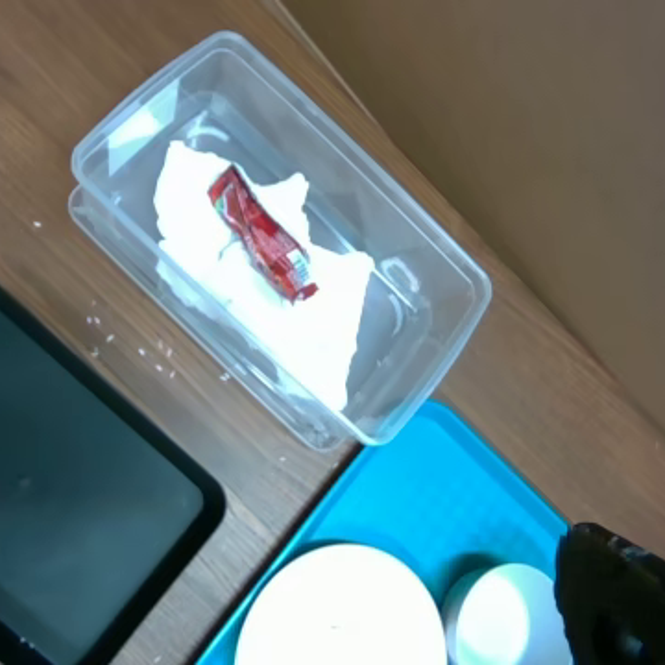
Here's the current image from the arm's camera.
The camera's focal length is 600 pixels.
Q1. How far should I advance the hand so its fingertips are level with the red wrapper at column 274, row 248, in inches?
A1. 17.2 inches

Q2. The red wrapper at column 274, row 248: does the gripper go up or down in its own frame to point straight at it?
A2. down

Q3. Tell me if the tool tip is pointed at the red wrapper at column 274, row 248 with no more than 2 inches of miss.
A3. no

